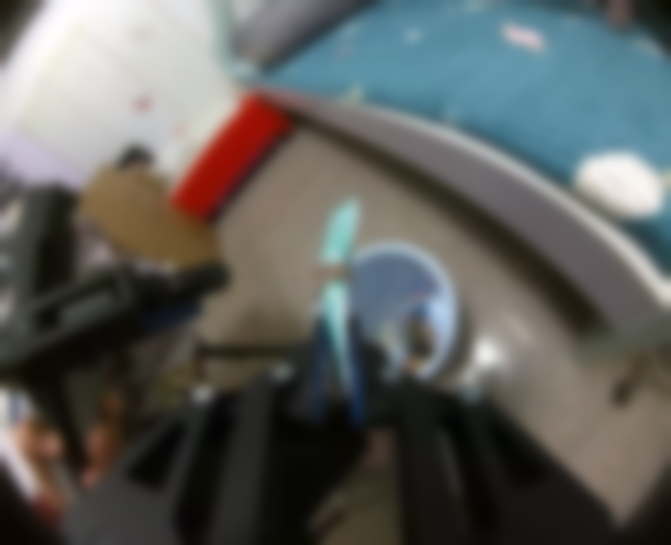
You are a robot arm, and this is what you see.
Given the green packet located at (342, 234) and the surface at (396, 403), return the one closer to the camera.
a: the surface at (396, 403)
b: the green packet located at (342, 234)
a
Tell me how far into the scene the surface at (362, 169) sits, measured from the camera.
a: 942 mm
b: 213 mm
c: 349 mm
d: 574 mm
a
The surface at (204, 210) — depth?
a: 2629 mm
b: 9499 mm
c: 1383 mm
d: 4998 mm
c
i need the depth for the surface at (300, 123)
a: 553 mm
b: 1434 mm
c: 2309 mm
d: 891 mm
b
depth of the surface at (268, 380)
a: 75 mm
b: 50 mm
a
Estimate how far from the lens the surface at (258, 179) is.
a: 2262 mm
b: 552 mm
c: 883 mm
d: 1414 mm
d
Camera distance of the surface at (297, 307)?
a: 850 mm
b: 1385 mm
a
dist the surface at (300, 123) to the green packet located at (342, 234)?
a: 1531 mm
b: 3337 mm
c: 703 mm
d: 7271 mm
a
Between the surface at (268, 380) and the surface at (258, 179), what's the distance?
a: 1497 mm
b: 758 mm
a
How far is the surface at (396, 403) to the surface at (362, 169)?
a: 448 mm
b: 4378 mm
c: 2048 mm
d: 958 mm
d
